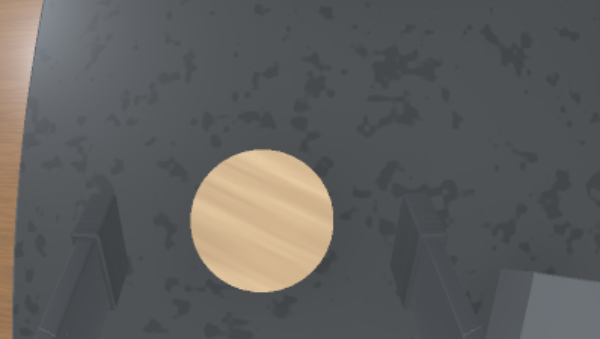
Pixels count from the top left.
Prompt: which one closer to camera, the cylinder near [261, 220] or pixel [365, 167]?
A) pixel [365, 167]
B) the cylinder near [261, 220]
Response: B)

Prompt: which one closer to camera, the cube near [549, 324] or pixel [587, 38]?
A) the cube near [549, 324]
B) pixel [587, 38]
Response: A)

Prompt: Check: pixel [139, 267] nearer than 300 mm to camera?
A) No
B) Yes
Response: B)

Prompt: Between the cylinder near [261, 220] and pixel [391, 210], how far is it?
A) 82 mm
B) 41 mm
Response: B)

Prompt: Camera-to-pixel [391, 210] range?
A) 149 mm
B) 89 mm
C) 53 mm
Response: A)

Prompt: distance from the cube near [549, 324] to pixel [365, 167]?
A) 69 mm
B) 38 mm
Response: A)

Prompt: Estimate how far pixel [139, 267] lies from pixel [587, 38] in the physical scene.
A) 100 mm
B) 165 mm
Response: B)

